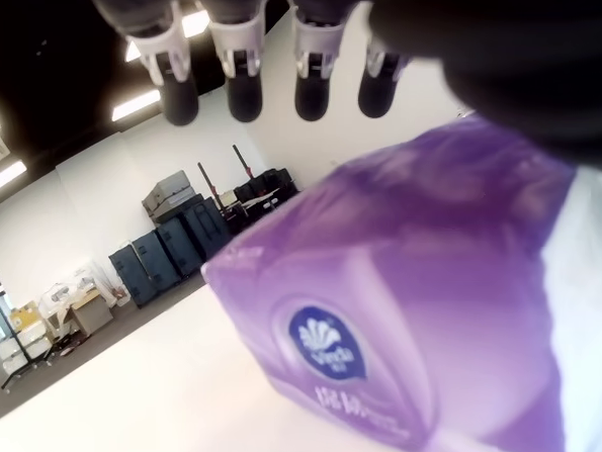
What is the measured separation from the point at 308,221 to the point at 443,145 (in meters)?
0.035

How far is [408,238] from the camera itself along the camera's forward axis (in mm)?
60

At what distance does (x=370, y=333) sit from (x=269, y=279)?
0.104 ft

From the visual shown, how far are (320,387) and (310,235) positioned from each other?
1.74 inches

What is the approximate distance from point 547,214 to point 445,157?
3.2 centimetres

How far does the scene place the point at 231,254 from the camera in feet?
0.409

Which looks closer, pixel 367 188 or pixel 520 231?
pixel 520 231

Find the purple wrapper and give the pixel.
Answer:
(414, 322)

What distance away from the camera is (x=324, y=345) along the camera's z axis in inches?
3.53

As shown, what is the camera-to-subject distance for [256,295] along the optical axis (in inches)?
4.20

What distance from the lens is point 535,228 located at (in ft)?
0.145

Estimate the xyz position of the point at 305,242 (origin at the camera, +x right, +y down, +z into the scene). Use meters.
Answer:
(0.001, 0.003, 0.087)

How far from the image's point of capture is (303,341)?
98 millimetres

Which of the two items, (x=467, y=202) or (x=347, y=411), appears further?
(x=347, y=411)

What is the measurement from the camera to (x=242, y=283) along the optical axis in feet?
0.369

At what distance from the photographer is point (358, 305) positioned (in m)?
0.073

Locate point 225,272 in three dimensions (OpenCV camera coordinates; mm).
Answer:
(-22, 14, 124)

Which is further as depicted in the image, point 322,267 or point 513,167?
point 322,267
